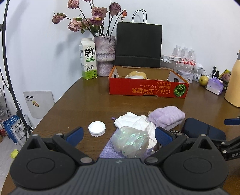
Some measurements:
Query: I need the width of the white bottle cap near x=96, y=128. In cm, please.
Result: 4.1 centimetres
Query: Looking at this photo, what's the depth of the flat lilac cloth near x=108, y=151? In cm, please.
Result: 20.8 centimetres
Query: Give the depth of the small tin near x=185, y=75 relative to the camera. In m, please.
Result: 0.591 metres
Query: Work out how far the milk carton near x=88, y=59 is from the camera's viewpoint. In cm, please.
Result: 56.1 centimetres
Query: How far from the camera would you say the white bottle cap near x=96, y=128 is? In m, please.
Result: 0.252 metres
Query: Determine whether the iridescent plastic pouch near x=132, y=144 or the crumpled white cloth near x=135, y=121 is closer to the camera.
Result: The iridescent plastic pouch
